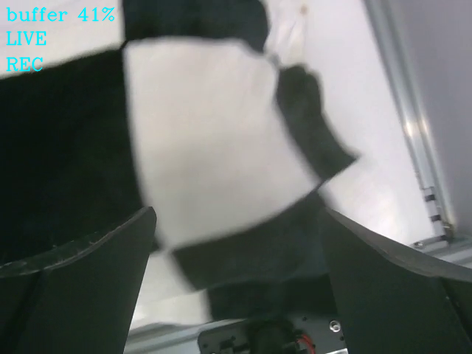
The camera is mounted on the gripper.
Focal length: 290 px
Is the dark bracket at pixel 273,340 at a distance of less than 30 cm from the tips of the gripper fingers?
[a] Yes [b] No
a
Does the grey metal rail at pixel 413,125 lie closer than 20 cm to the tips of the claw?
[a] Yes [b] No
b
